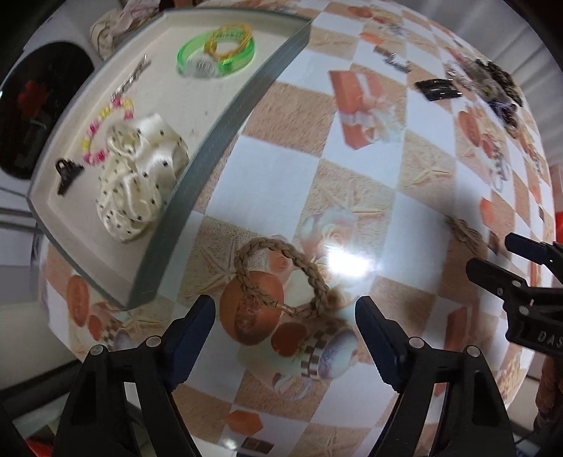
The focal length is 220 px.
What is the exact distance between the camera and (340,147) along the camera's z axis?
15.2cm

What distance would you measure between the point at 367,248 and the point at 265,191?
0.082 m

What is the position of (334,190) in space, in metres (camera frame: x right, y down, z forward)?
(0.036, -0.035, 0.149)

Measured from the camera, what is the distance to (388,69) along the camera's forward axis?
0.164m

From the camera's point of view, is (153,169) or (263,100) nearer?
(153,169)

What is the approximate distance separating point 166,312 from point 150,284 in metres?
0.028

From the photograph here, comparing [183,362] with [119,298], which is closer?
[183,362]

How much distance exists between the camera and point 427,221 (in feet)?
0.489

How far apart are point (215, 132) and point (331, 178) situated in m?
0.086

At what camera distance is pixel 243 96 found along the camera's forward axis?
0.122m

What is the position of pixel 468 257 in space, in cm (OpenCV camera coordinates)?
(17.1, 1.6, 14.7)

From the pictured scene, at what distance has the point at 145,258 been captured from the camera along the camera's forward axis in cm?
10.8

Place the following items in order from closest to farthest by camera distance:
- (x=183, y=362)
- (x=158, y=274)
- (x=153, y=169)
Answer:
(x=183, y=362)
(x=153, y=169)
(x=158, y=274)

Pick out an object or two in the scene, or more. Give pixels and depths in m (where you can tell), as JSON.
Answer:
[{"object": "braided rope bracelet", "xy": [281, 277]}, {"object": "grey-rimmed tray", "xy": [225, 140], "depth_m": 0.139}, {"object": "cream scrunchie", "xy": [140, 175], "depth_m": 0.093}, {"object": "black clip", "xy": [67, 172]}, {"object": "green bangle", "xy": [237, 61]}, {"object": "bead bracelet", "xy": [105, 129]}]

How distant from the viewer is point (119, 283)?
130 millimetres

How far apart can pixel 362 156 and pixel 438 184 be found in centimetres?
7.8

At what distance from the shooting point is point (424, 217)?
5.88 inches

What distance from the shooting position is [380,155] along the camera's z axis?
0.501 feet
